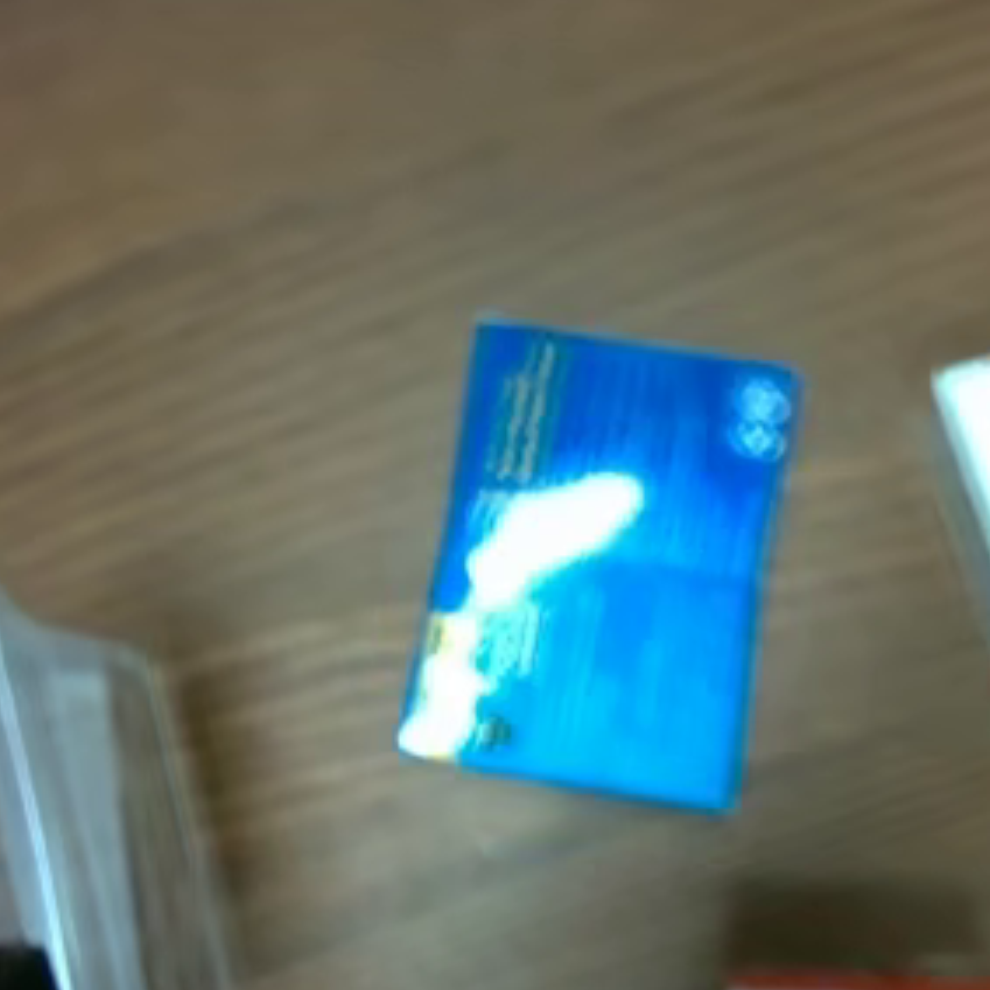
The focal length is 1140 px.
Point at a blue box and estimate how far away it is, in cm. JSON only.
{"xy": [589, 627], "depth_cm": 27.8}
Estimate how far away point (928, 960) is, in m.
0.29
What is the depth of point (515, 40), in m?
0.33
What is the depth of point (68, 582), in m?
0.32
